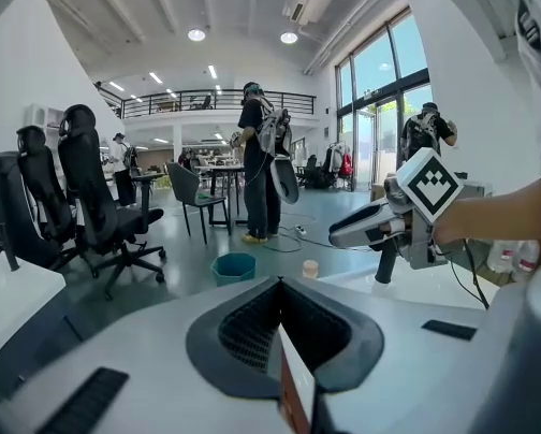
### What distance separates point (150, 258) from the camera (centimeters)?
129 cm.

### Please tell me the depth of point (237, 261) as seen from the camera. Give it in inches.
37 in.

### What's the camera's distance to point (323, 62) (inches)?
156 in.

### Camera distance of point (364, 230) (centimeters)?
21 cm.

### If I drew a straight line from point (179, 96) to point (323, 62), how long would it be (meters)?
5.28 m.

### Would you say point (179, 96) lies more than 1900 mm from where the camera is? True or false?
True.

